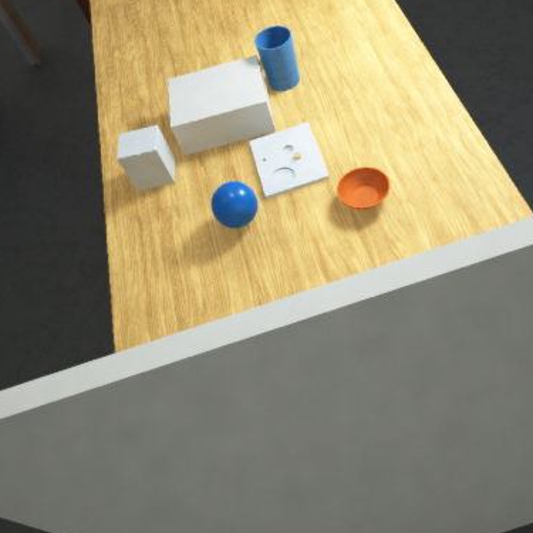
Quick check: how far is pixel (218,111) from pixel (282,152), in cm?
About 12.8 cm.
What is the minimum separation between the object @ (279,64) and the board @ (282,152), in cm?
About 10.8 cm.
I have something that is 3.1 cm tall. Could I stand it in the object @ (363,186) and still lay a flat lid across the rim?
No.
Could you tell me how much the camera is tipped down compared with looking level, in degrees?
About 53°.
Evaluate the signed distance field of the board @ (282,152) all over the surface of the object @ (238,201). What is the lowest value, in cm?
About 2.5 cm.
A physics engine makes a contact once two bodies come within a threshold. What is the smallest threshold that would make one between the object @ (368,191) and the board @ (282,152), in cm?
About 3.7 cm.
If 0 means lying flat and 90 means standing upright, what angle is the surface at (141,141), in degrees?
About 0°.
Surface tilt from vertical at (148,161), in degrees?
About 0°.
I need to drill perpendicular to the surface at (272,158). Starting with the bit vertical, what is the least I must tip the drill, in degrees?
About 0°.
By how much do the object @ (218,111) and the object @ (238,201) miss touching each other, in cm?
About 14.2 cm.
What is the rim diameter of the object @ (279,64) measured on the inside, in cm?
About 6.2 cm.
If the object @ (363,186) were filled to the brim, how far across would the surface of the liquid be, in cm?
About 7.7 cm.
